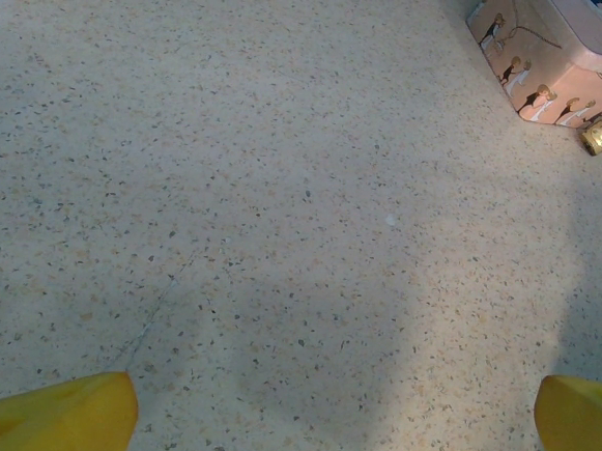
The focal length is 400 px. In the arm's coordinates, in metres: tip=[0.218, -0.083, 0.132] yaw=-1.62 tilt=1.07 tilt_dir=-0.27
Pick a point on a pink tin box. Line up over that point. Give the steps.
Pink tin box: pixel (571, 61)
Where the gripper would land: (240, 445)
Error right in the image ≈ 0.254 m
Error up in the image ≈ 0.328 m
Image right, in the arm's axes = (cos(yaw), sin(yaw)) = (cos(-1.62), sin(-1.62)) = (-0.049, -0.999)
Image up, in the arm's axes = (-sin(yaw), cos(yaw)) = (0.999, -0.049)
Move = error right × image right + error up × image up = 0.254 × (-0.049, -0.999) + 0.328 × (0.999, -0.049) = (0.315, -0.270) m
Goal = tip + move = (0.218, -0.083) + (0.315, -0.270) = (0.533, -0.353) m
Distance to move = √(0.315² + (-0.270)²) = 0.415 m
Lined up to begin with (within 0.02 m)? 0.415 ≥ 0.02, so no
